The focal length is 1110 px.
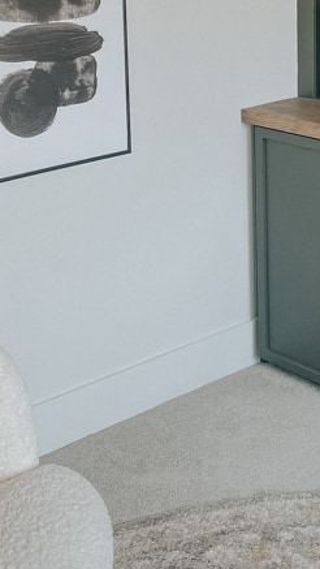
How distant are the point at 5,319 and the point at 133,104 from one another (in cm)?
63

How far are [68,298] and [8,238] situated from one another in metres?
0.25

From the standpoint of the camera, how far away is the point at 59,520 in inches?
66.7

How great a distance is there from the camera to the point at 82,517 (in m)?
1.71

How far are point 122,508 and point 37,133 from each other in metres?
0.88

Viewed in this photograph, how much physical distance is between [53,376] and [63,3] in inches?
36.5

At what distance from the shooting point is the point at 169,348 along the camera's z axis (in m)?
3.10

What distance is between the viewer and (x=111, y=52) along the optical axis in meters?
2.70

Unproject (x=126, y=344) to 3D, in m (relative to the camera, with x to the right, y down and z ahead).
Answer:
(-0.09, 0.15, 2.99)

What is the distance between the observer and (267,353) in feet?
10.9

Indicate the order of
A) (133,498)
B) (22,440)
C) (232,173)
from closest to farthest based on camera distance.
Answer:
(22,440), (133,498), (232,173)

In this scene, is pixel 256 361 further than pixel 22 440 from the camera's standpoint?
Yes

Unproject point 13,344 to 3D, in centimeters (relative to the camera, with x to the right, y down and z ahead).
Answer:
(-35, 14, 273)

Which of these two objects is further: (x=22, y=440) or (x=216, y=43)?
(x=216, y=43)

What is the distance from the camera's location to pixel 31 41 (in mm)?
2534

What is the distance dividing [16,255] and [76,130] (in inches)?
13.1

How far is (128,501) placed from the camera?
263 cm

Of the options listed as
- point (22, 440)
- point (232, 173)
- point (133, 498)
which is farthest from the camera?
point (232, 173)

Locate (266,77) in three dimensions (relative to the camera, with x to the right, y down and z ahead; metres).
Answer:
(0.30, -0.59, 3.14)

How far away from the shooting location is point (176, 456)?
2823mm

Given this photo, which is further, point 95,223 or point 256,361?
point 256,361

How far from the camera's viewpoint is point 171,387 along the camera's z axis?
3122 millimetres

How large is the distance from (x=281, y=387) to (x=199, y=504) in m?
0.68
